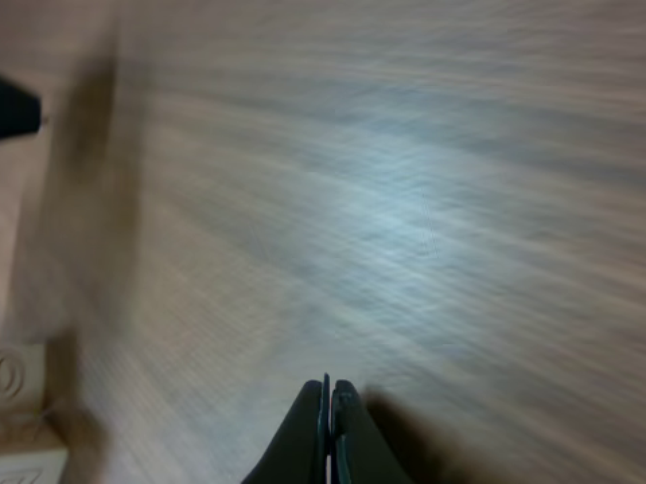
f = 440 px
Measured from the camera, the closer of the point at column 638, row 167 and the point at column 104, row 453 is the point at column 638, row 167.
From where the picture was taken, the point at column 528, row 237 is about 8.6 cm away.
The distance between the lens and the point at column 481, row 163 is 9.5 cm.
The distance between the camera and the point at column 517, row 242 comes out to 8.7 cm.
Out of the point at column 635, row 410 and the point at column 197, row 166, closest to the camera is the point at column 635, row 410.
